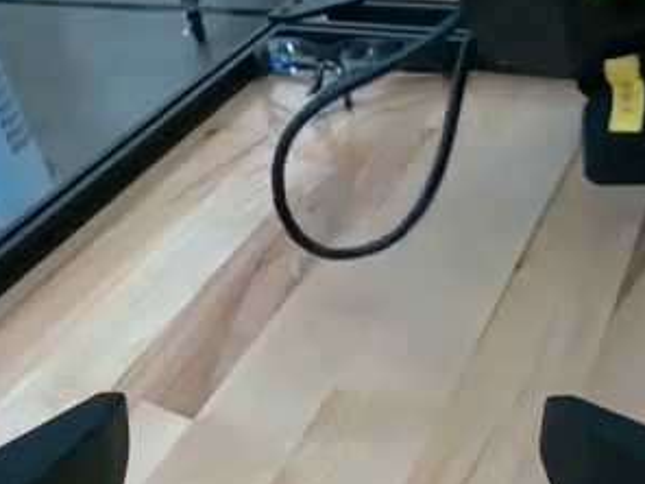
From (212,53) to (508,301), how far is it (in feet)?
8.389

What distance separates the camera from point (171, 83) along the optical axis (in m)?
2.579

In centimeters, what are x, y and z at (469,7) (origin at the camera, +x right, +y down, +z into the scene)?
(5.6, -8.9, 28.3)

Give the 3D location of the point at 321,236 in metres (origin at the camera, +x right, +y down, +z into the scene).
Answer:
(-0.001, -0.002, 0.384)

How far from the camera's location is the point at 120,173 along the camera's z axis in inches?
17.72

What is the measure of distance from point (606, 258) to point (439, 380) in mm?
109

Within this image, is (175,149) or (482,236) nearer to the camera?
(482,236)

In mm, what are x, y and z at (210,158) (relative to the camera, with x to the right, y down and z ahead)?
(-74, -54, 465)

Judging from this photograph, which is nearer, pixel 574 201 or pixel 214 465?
pixel 214 465

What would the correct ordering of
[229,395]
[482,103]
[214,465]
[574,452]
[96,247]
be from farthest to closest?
[482,103] → [96,247] → [229,395] → [214,465] → [574,452]

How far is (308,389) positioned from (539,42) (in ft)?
0.534

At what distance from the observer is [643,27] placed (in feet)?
0.992

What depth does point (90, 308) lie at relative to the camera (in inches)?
14.12

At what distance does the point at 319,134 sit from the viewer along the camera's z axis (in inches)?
18.49

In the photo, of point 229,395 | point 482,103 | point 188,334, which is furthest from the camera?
point 482,103

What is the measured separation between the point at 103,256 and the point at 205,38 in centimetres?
259.7

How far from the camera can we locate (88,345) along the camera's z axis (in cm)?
33.8

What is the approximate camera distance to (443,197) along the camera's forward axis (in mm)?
397

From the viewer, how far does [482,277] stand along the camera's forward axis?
1.119 ft

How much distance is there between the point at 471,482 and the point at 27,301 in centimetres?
24.9

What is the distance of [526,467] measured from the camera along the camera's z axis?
258 mm

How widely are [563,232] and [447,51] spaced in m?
0.194
